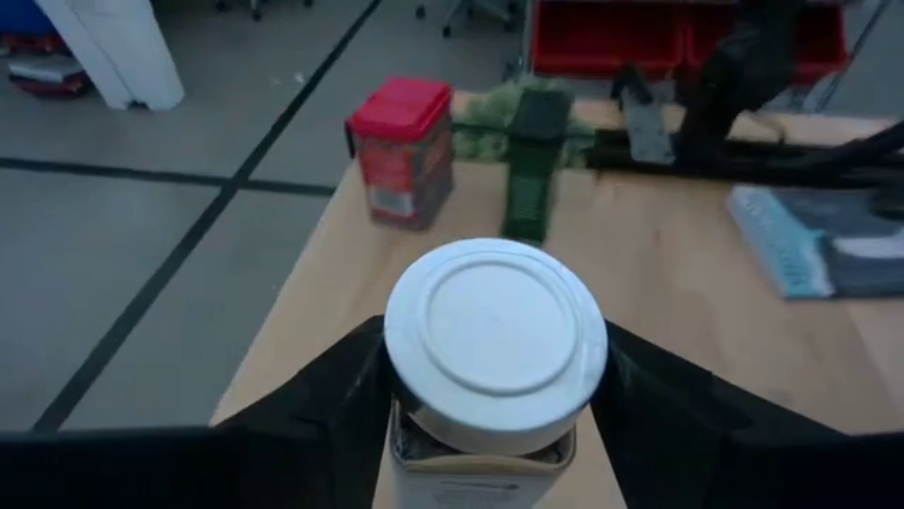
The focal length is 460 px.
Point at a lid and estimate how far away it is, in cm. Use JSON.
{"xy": [400, 112], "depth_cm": 27.3}
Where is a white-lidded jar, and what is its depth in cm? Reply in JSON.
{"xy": [497, 344], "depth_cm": 8.7}
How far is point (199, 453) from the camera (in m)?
0.036
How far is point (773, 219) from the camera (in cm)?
51.5
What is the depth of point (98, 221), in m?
1.660
